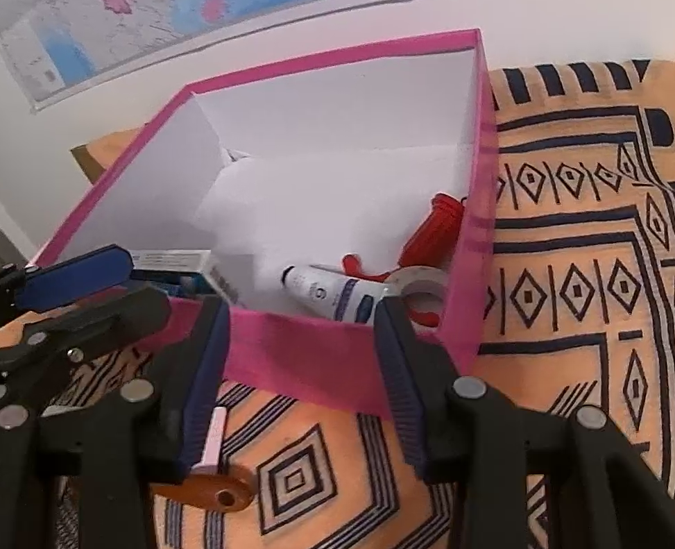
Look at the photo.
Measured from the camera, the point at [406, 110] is 33.3 centimeters away.
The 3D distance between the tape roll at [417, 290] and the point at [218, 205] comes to 24.1 centimeters.
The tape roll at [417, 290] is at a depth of 25.3 centimeters.
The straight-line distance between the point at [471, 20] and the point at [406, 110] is 9.6 centimeters.
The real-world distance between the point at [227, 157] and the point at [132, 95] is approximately 20.1 centimeters.
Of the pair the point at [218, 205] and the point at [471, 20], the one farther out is the point at [218, 205].
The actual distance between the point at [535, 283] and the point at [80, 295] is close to 25.3 centimeters.
